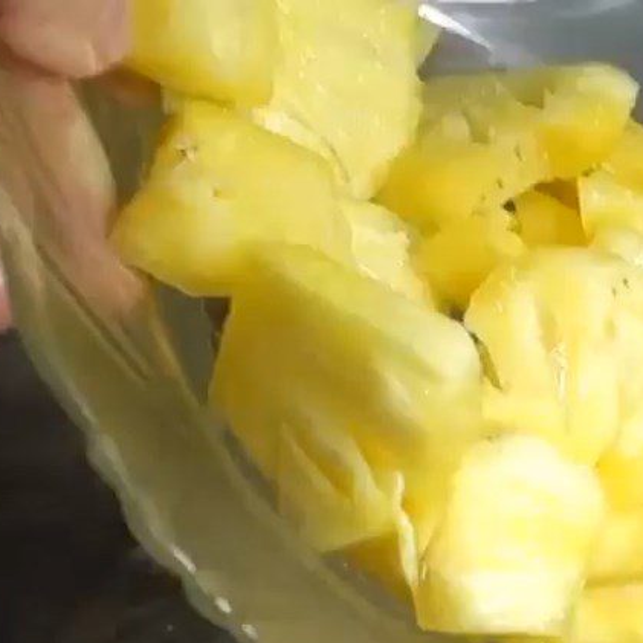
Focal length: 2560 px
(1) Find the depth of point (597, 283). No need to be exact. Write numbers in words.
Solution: Sixteen inches.
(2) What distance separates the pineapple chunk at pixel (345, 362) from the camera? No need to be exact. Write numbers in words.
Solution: Fifteen inches.
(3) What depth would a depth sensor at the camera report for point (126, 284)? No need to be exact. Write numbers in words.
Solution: Fifteen inches.
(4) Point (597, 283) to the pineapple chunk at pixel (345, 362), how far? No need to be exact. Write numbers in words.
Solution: Two inches.
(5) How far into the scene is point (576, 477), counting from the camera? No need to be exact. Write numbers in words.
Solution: Sixteen inches.
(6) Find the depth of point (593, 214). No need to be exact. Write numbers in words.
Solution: Seventeen inches.
